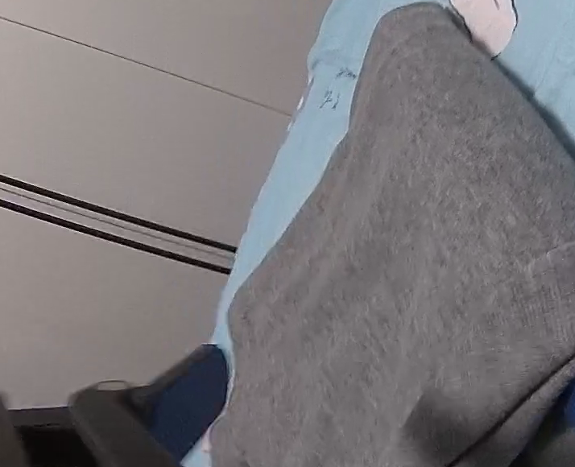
Estimate how far from the lens pixel <304, 18> is. [metres] Roughly is fine. Format: JSON -> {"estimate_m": 1.4}
Compared with pixel <134, 373>, is pixel <209, 47> farther from the camera? Format: JSON -> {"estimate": false}
Could you estimate how much farther pixel <234, 162> is from the camera than pixel <333, 120> (metres)? Roughly is fine. Format: JSON -> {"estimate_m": 1.0}
